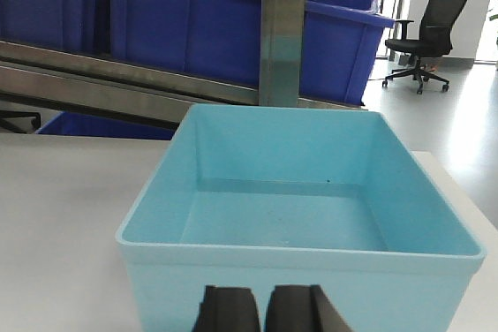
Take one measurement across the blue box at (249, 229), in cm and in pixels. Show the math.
True size ≈ 24.1 cm
Endpoints: (121, 226), (478, 237)
Size in pixels = √((478 - 121)² + (237 - 226)²) = 357 px
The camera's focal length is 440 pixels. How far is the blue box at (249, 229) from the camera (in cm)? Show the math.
Distance = focal length × true size / size in pixels = 440 × 24.1 / 357 = 29.7 cm
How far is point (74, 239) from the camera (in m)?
0.454
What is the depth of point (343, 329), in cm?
9.3
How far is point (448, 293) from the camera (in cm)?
29.9
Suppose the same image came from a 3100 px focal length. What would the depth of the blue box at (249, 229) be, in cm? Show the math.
Distance = focal length × true size / size in pixels = 3100 × 24.1 / 357 = 209.3 cm
